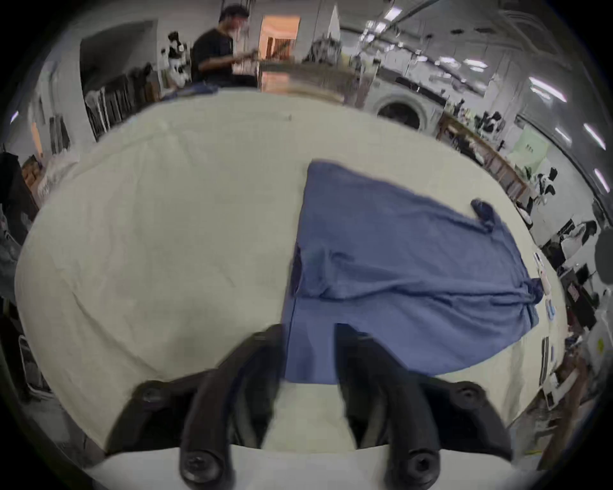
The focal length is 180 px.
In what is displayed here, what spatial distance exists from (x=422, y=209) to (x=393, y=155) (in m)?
0.199

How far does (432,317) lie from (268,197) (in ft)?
0.846

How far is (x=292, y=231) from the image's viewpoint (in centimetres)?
20.8

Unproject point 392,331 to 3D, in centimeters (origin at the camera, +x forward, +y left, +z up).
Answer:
(16.4, -9.0, -9.0)

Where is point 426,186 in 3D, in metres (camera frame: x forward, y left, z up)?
(0.339, -0.268, 0.134)

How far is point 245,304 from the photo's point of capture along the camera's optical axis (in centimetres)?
15.6

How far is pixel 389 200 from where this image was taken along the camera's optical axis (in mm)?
272

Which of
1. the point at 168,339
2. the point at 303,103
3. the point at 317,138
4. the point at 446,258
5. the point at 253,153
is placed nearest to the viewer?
the point at 168,339

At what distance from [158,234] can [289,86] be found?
180.5 centimetres

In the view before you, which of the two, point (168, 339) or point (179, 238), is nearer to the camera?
point (168, 339)

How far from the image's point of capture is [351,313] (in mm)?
168

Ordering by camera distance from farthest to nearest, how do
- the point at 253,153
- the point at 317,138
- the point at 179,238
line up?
1. the point at 317,138
2. the point at 253,153
3. the point at 179,238

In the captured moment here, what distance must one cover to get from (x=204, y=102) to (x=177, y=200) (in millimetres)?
544

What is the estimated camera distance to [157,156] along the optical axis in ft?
0.797

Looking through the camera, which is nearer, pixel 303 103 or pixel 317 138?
pixel 317 138

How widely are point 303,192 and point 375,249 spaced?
0.123m

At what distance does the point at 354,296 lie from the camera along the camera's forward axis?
0.176 m

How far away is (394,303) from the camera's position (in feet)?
0.595

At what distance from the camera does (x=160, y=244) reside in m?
0.165

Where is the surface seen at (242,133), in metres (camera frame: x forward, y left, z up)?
(0.318, 0.134, 0.233)

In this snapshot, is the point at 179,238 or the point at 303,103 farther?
the point at 303,103

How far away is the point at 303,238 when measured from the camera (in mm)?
206

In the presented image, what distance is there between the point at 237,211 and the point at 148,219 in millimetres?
125
